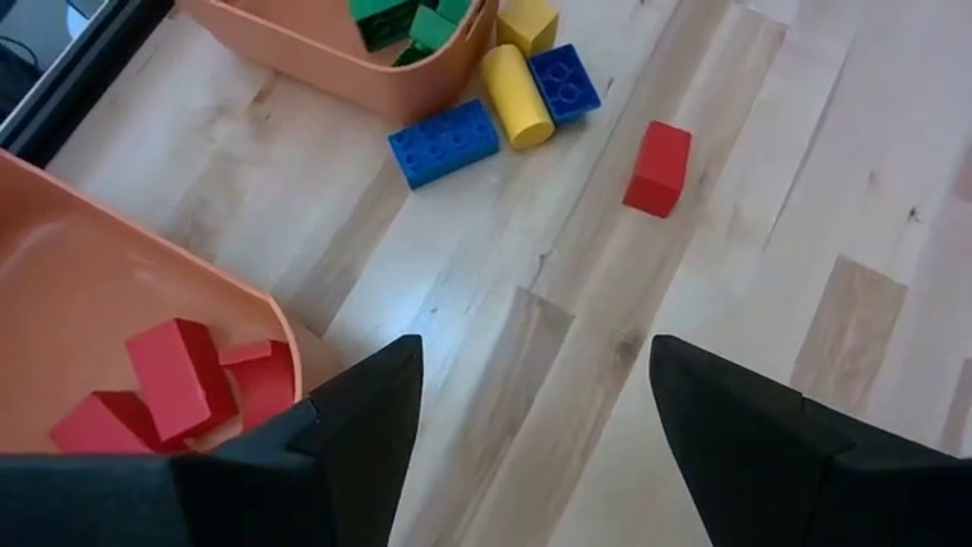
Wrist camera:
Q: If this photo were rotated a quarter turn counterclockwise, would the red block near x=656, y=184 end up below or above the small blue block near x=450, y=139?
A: Above.
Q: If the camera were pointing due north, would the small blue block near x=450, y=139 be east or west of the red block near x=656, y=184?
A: West.
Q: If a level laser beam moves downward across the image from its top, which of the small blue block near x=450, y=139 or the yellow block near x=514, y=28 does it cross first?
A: The yellow block.
